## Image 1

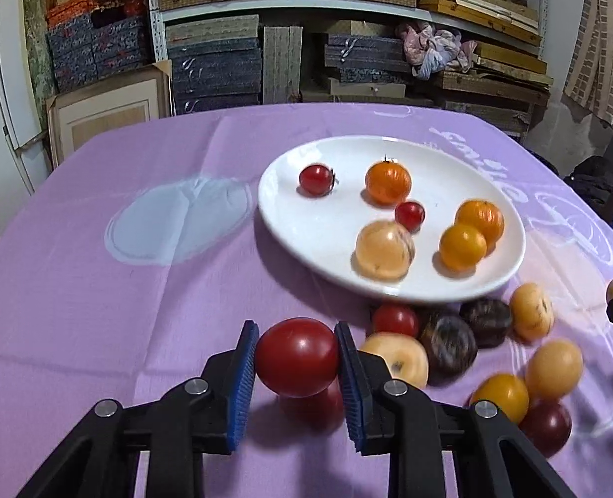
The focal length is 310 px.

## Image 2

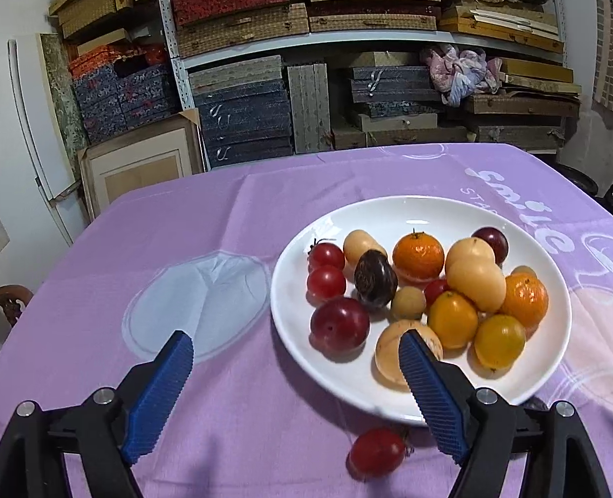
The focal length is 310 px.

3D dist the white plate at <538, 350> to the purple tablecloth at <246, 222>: 37.3 centimetres.
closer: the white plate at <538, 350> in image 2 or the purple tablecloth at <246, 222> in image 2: The white plate.
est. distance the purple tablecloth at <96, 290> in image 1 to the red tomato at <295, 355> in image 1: 21.9 centimetres.
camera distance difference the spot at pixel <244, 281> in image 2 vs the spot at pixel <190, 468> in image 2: 15.6 centimetres.
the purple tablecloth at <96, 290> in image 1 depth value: 22.3 centimetres.
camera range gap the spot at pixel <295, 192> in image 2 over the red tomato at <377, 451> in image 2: 33.7 centimetres.
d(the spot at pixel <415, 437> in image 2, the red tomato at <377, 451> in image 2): 4.1 centimetres.
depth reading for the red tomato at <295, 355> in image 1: 10.0 centimetres.
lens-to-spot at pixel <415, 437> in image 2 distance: 16.2 centimetres.
